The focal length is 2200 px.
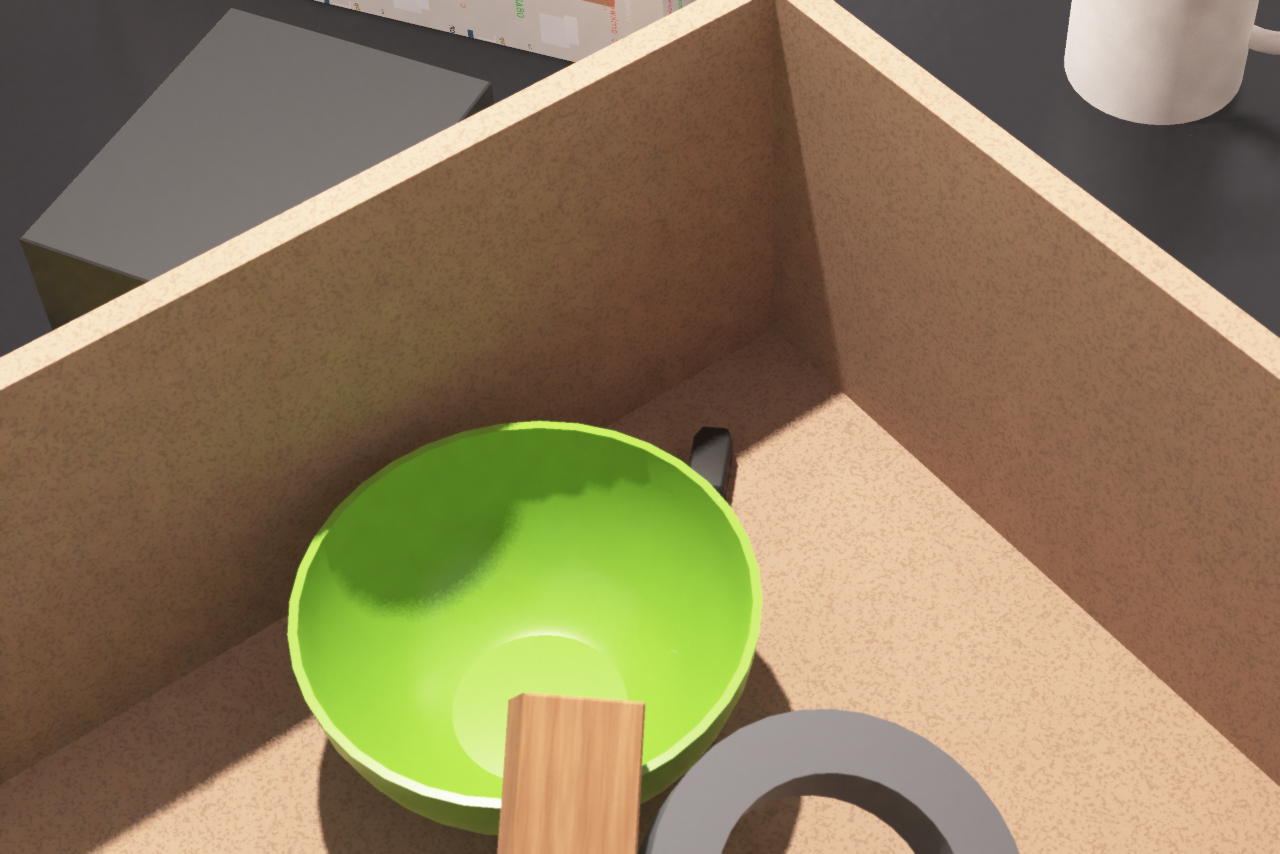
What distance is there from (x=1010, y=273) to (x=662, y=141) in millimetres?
130

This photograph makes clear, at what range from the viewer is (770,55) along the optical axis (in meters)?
0.760

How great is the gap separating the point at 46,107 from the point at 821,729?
0.509 metres

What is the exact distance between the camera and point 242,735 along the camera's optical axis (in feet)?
2.471

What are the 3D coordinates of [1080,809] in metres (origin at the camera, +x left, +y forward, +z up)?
(-0.144, 0.720, -0.125)

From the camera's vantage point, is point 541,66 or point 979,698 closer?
point 979,698

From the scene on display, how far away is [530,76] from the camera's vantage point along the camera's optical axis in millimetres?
976

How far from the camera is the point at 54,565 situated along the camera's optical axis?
0.695 meters

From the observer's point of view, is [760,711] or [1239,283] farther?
[1239,283]

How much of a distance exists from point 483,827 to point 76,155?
42.0 centimetres

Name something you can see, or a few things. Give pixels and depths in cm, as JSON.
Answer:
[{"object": "bowl", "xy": [520, 607], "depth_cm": 77.5}]

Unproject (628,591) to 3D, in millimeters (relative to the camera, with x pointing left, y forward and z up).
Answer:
(4, 767, -57)

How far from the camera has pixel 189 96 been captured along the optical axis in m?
0.891

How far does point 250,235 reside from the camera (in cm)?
67.3

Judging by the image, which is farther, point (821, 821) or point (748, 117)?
point (748, 117)

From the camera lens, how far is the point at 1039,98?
0.951 m

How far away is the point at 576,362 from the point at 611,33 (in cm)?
21.7

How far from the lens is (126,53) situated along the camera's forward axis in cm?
99.9
